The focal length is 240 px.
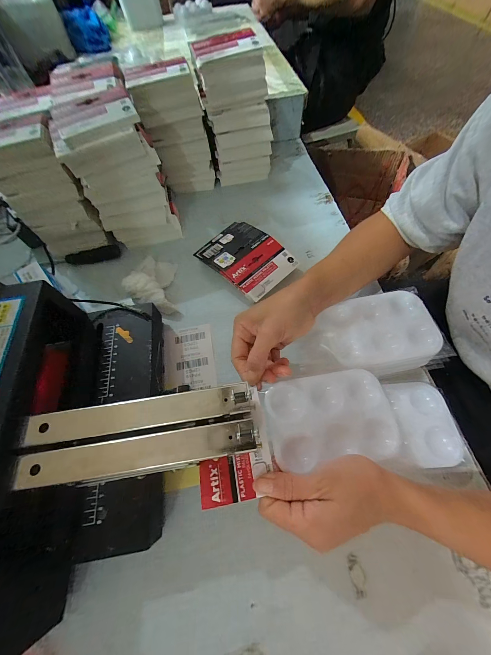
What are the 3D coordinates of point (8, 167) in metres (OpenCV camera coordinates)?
(-0.314, -0.211, 0.322)

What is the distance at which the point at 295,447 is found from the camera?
0.224m

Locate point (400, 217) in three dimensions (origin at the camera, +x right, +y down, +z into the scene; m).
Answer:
(0.188, -0.133, 0.295)

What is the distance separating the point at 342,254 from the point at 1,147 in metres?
0.450

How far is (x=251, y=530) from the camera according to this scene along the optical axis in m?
0.248

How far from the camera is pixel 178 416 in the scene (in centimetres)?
20.7

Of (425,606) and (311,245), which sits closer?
(425,606)

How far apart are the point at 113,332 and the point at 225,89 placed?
0.417 metres

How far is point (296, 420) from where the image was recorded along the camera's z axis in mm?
233

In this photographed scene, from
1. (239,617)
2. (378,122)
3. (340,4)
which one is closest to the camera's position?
(239,617)

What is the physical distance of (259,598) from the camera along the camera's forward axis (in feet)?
0.735

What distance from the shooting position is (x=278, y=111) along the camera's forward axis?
534 mm

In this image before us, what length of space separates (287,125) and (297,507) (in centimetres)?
71.3

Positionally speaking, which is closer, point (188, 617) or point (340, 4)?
point (188, 617)

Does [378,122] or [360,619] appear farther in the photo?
[378,122]

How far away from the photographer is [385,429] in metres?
0.236

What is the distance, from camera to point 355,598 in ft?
0.731

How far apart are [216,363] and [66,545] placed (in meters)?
0.215

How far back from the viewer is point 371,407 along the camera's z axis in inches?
9.58

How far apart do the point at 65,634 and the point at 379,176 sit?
110.4cm

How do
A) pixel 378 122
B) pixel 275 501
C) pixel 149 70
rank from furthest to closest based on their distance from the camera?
pixel 378 122 > pixel 149 70 > pixel 275 501

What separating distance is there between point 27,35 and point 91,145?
27.17 inches

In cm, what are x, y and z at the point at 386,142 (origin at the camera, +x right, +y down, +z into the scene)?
(41.5, -54.4, 71.8)
